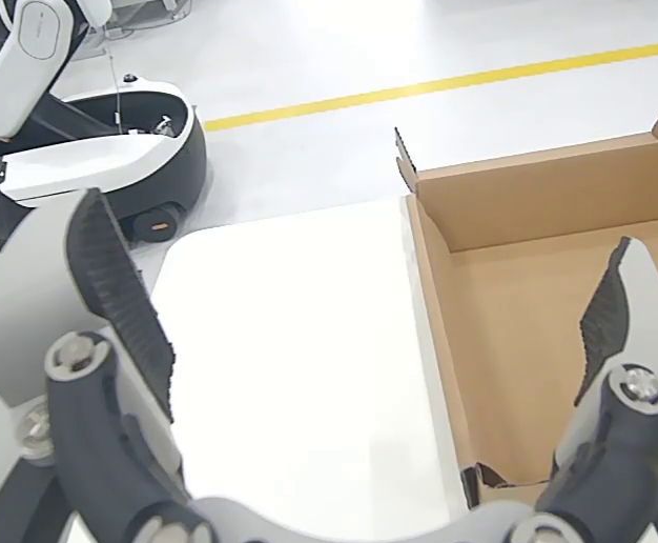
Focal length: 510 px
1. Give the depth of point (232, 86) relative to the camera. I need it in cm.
Roughly 233.7 centimeters.
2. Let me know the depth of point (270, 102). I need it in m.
Maybe 2.151 meters.
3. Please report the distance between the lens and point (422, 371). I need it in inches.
It's 14.3 inches away.
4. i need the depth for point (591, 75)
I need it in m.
Estimated at 1.795 meters.
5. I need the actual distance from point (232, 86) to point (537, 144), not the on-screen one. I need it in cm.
144.4 centimeters
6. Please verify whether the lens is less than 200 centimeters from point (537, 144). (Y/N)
Y.
